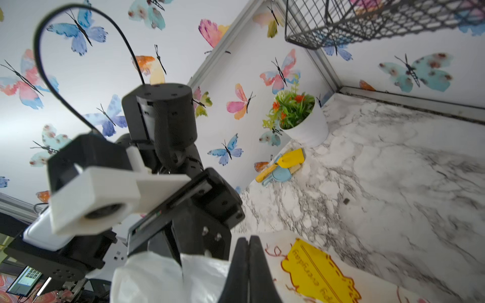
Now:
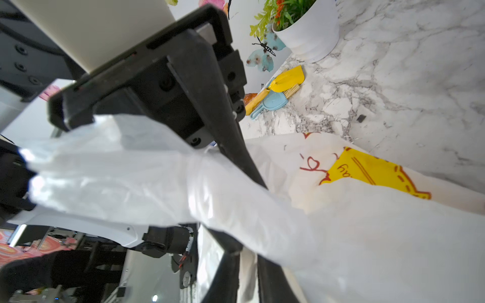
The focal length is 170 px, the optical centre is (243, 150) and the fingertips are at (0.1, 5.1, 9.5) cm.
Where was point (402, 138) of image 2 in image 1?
[374, 222]
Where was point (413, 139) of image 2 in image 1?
[381, 224]
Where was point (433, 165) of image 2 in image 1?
[394, 246]
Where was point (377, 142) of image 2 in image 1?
[358, 222]
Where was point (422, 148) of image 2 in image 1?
[387, 232]
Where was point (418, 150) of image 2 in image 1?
[384, 233]
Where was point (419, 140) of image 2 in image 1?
[385, 225]
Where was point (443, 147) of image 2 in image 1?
[400, 232]
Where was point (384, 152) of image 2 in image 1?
[363, 231]
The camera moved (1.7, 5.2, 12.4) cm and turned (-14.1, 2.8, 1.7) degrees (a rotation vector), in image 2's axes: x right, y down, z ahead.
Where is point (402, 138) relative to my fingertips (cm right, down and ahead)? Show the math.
Same point in image 1: (374, 222)
Lens distortion: small
Corrected for the turn = (374, 222) rotated by (14.1, -2.8, -1.7) degrees = (355, 172)
Parallax in x = 355 − 402 = -47 px
Pixels from centre = 355 − 243 = 112 px
Depth = (focal length × move right − pixels from centre × move ahead) ÷ parallax = (170 × 1.7 − 112 × 12.4) ÷ (-47) = (289 − 1388.8) ÷ (-47) = -1099.8 ÷ (-47) = 23.4 cm
Right of the camera = (x − centre x) × depth ÷ focal length = (402 − 243) × 23.4 ÷ 170 = 21.9 cm
Down from the camera = (y − centre y) × depth ÷ focal length = (138 − 150) × 23.4 ÷ 170 = -1.7 cm
From the fingertips = (right, down, depth) − fingertips = (21.9, -1.7, 23.4) − (0.1, 5.1, 9.5) = (21.8, -6.8, 13.9) cm
Is that point where the fingertips would close? no
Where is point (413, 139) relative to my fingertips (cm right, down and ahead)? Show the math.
Same point in image 1: (381, 224)
Lens distortion: small
Corrected for the turn = (381, 224) rotated by (14.1, -2.8, -1.7) degrees = (361, 173)
Parallax in x = 361 − 413 = -52 px
Pixels from centre = 361 − 243 = 118 px
Depth = (focal length × move right − pixels from centre × move ahead) ÷ parallax = (170 × 1.7 − 118 × 12.4) ÷ (-52) = (289 − 1463.2) ÷ (-52) = -1174.2 ÷ (-52) = 22.6 cm
Right of the camera ≈ 22.6 cm
Down from the camera ≈ -1.3 cm
From the fingertips = (right, down, depth) − fingertips = (22.6, -1.3, 22.6) − (0.1, 5.1, 9.5) = (22.5, -6.4, 13.1) cm
Is that point where the fingertips would close? no
